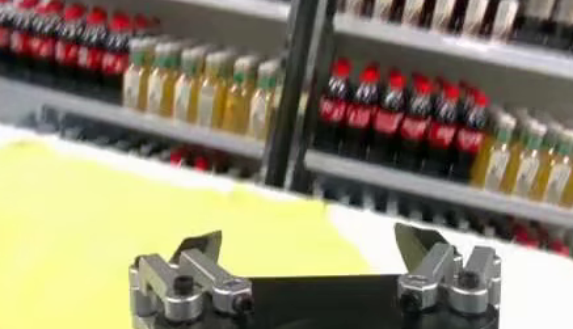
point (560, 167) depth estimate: 72.8 cm
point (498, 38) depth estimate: 75.5 cm
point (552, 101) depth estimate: 91.0 cm
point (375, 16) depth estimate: 77.0 cm
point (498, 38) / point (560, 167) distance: 24.9 cm
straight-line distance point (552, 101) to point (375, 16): 45.6 cm
